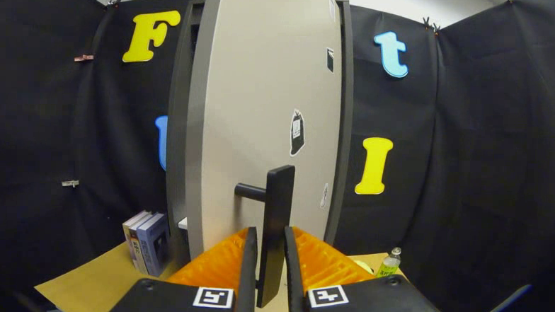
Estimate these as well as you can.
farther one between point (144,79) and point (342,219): point (342,219)
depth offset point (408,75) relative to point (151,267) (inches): 13
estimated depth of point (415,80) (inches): 38
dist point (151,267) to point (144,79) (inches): 36
